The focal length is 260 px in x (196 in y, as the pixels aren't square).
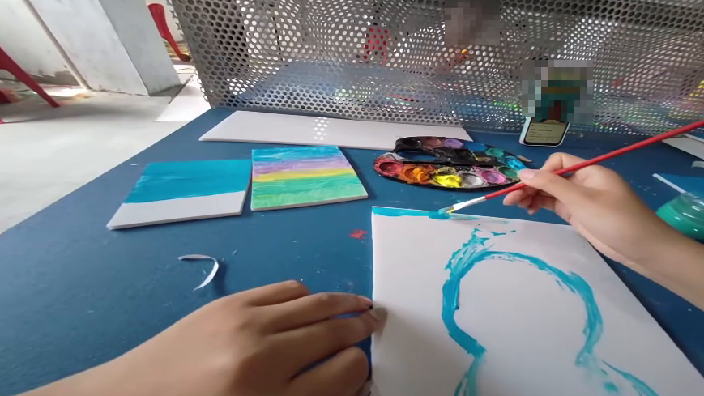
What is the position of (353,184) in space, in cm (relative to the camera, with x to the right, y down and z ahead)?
(0.3, -2.0, 29.5)

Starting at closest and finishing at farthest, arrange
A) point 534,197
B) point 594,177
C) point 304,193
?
point 594,177
point 534,197
point 304,193

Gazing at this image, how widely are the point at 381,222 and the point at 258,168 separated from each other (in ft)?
0.547

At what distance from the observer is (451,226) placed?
0.813ft

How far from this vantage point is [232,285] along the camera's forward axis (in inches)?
8.08

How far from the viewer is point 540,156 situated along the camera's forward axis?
1.365 ft

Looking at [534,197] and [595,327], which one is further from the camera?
[534,197]

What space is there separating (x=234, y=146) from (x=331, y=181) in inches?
6.30

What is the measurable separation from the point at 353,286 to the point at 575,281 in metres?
0.177

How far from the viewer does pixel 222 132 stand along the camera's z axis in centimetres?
39.3

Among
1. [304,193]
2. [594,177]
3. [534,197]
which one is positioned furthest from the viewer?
[304,193]

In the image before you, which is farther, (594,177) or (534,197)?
(534,197)

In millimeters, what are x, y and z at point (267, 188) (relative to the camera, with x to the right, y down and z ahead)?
(-86, -15, 285)

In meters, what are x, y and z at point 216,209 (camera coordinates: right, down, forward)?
(-0.120, 0.011, 0.258)

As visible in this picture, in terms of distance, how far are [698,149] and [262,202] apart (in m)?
0.772

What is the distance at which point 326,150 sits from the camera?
0.355 m

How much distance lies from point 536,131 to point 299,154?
39.4 cm

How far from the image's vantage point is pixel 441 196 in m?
0.290

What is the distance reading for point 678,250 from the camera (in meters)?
0.146

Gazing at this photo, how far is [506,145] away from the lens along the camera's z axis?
424 millimetres

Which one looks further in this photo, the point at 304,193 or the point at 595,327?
the point at 304,193

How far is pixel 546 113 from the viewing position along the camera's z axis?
39.8 cm

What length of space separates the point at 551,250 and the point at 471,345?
13.2 cm
